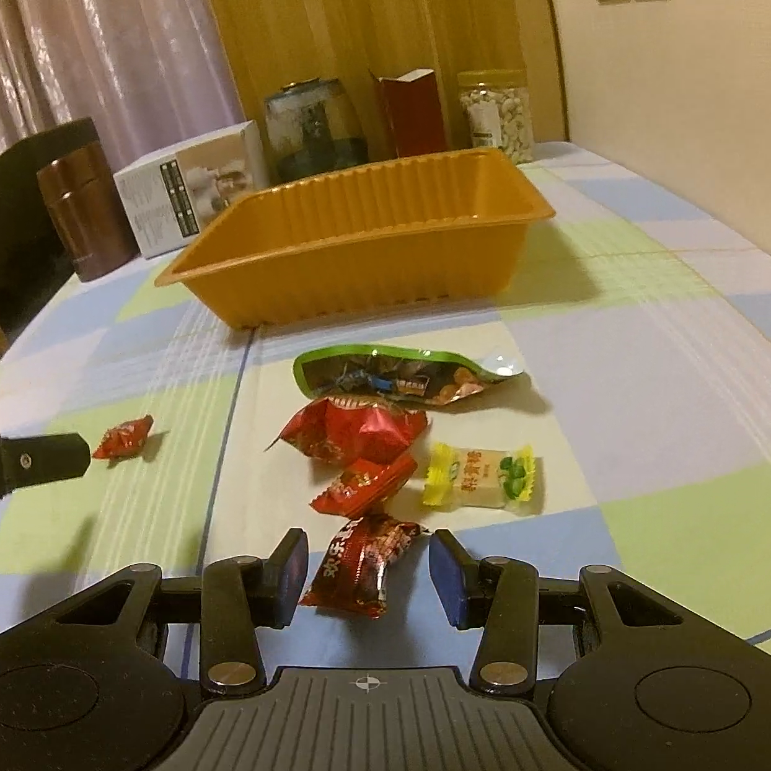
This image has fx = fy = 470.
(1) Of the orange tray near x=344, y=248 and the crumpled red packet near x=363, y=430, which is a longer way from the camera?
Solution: The orange tray
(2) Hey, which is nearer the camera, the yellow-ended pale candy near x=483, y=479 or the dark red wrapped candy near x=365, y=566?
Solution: The dark red wrapped candy
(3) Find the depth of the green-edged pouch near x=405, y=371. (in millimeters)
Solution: About 221 millimeters
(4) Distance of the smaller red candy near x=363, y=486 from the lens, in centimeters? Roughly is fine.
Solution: About 18 centimeters
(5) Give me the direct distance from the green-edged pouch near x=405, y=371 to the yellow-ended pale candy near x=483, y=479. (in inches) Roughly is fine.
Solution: About 3 inches
